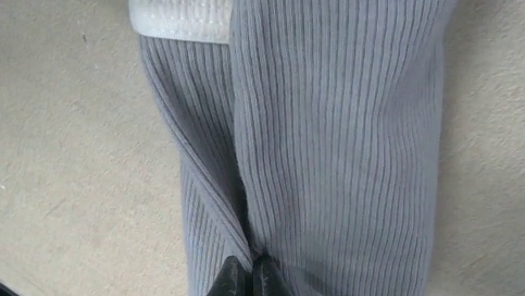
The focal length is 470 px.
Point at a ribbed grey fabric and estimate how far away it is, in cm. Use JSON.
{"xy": [302, 109], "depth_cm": 12.7}
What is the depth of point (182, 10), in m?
0.129
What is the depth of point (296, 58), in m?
0.122
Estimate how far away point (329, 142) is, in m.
0.128
